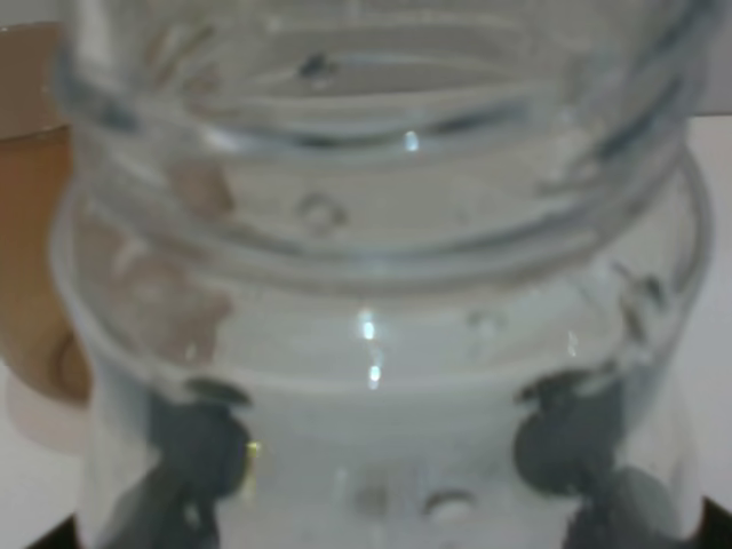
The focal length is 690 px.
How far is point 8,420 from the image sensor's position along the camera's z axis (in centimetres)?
21.3

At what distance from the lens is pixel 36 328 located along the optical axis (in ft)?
0.652

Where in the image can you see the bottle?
(378, 287)

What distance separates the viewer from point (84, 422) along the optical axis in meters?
0.213

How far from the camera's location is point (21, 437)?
0.684ft

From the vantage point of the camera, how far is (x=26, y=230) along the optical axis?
0.171 meters

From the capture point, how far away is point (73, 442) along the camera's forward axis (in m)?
0.207

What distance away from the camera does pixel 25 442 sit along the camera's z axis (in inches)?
8.15

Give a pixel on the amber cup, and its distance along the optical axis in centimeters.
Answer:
(29, 219), 16.9 centimeters

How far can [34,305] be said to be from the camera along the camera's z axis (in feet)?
0.629
